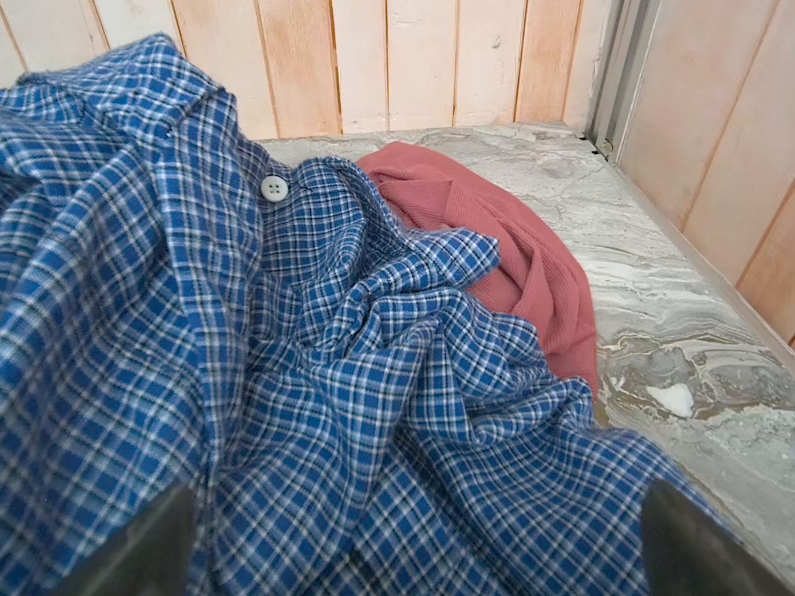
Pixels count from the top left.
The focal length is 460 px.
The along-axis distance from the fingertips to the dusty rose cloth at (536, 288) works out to 5.5 in.
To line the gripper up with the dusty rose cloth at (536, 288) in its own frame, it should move 2.5 in right and 1.5 in down.
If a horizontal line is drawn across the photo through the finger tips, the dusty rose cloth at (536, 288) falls above it.
